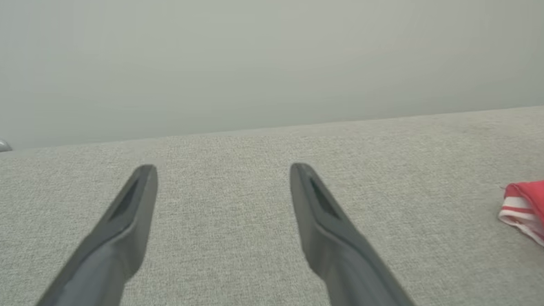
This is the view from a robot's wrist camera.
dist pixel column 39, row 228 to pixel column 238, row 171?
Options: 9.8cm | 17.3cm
17.3cm
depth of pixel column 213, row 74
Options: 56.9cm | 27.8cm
56.9cm
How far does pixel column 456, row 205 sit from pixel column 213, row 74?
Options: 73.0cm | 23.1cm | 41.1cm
41.1cm
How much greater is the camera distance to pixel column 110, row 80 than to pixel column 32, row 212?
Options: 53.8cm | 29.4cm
29.4cm
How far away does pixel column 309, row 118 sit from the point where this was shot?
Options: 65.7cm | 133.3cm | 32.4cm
65.7cm
